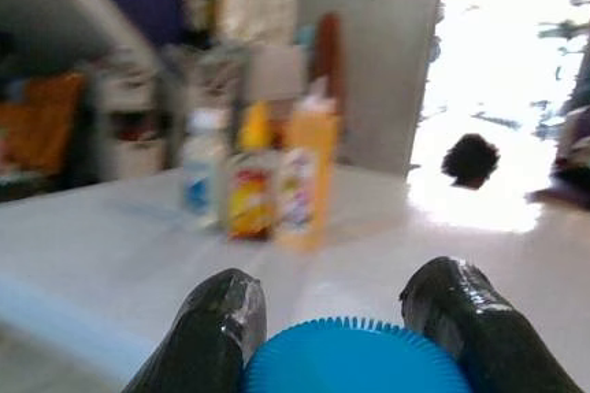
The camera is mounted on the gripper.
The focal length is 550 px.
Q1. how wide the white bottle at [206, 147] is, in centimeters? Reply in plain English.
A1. To fit around the white bottle at [206, 147], the fingers should spread 4.6 centimeters.

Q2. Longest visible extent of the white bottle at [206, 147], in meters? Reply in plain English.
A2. Taking its longest dimension, the white bottle at [206, 147] measures about 0.131 meters.

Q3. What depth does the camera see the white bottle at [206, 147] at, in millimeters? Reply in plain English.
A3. The white bottle at [206, 147] has a depth from the camera of 600 millimeters.

